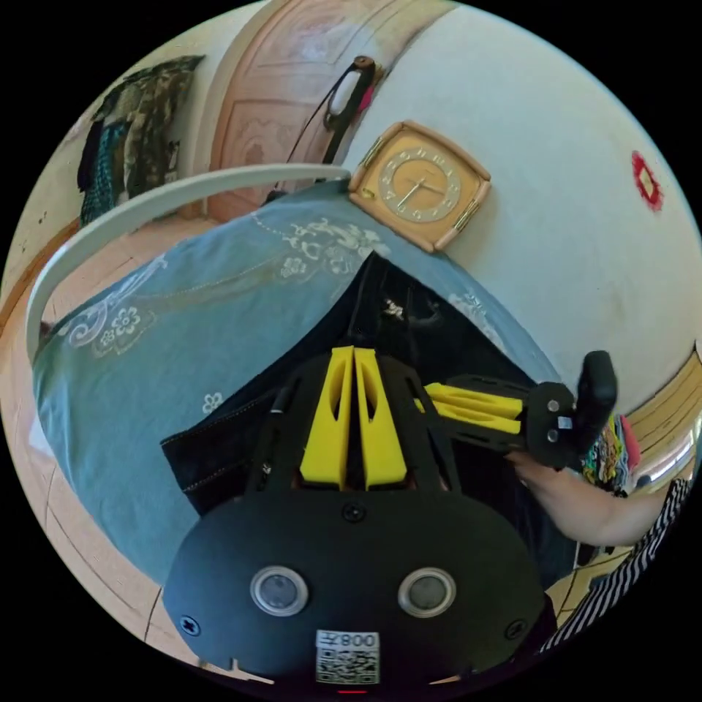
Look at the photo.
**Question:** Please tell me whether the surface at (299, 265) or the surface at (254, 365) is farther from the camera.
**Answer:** The surface at (299, 265) is deeper.

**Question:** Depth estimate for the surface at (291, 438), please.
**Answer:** 7.1 centimeters or so.

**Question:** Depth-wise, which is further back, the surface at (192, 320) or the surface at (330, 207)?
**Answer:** It's the surface at (330, 207).

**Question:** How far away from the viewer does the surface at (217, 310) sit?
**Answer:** 19.4 centimeters or so.

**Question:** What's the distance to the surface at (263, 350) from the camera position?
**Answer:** I'd say 19.8 centimeters.

